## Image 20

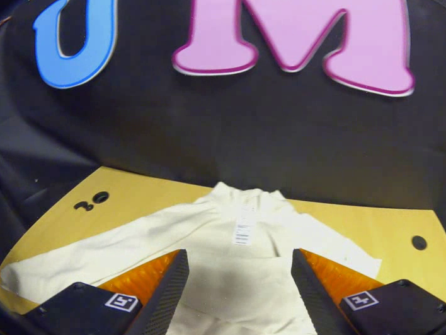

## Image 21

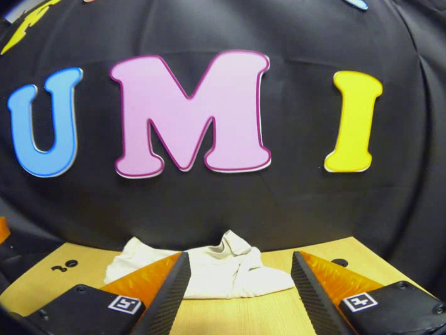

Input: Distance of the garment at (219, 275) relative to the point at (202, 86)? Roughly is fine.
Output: Roughly 525 mm
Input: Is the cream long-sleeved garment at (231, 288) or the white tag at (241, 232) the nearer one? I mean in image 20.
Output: The cream long-sleeved garment
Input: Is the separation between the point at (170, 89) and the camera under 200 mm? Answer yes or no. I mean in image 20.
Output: No
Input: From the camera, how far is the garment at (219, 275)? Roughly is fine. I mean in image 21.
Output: Roughly 461 mm
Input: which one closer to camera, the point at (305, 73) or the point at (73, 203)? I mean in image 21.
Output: The point at (305, 73)
